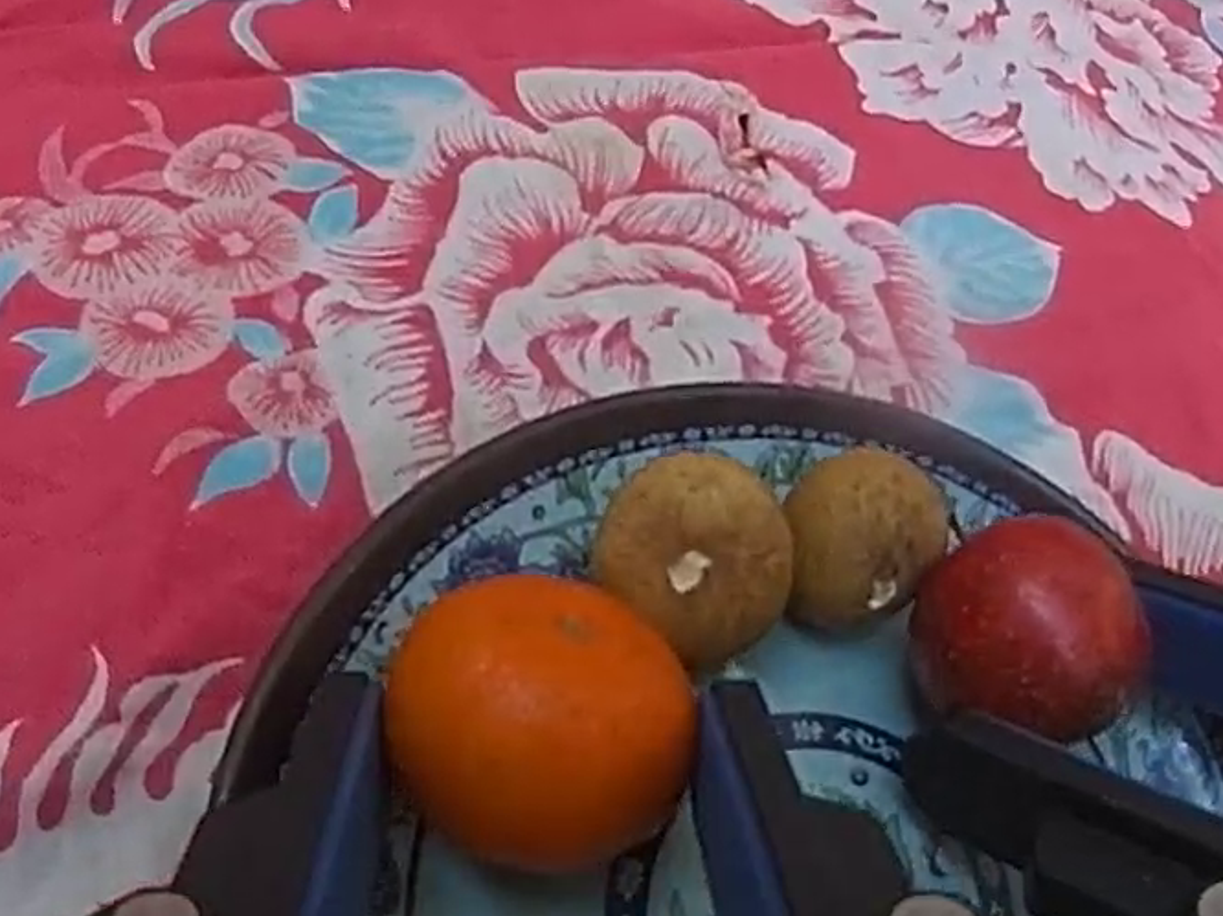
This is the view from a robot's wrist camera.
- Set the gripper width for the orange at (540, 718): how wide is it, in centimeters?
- Around 3.2 centimeters, I'd say.
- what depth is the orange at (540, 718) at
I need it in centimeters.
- It's roughly 10.9 centimeters from the lens.
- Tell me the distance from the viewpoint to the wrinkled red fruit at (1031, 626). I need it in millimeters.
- 129 millimeters from the camera.
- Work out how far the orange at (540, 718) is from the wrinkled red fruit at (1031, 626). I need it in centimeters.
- Roughly 6.5 centimeters in a straight line.
